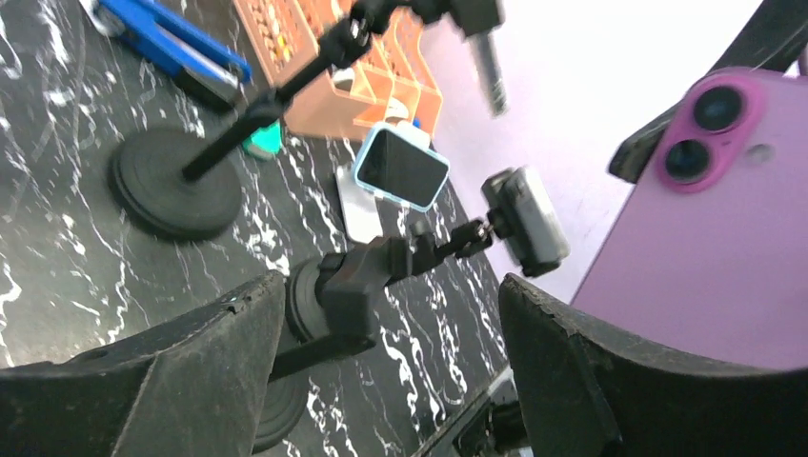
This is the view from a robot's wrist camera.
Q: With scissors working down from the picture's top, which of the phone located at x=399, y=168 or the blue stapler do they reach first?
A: the blue stapler
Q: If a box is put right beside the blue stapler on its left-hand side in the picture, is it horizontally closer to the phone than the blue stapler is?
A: no
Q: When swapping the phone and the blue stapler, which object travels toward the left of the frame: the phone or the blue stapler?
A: the phone
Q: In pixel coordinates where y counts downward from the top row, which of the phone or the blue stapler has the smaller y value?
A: the blue stapler
